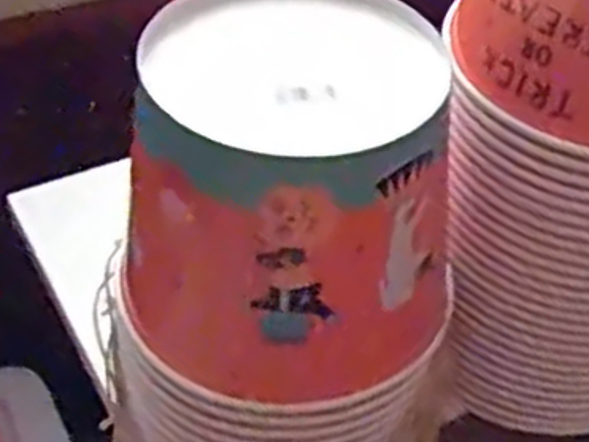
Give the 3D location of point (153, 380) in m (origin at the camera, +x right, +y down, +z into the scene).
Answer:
(-0.069, 0.077, 0.510)

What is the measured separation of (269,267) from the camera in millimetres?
428

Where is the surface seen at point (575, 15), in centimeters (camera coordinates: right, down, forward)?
(11.8, -8.6, 42.3)

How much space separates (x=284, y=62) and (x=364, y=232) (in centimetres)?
8.1

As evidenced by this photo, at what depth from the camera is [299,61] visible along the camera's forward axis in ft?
1.44

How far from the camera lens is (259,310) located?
443mm

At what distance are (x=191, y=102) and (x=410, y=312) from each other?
0.460 feet

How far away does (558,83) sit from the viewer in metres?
0.44

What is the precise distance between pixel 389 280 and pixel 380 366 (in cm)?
5.6

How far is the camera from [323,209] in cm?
40.8

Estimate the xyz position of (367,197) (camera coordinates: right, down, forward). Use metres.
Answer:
(0.029, -0.009, 0.412)

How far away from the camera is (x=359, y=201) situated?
41.0cm

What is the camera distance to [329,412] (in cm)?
50.0

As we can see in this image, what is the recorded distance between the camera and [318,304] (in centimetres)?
44.0

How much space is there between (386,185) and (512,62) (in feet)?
0.31

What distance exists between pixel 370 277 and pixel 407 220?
0.03m

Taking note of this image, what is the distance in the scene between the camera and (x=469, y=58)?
0.48 m
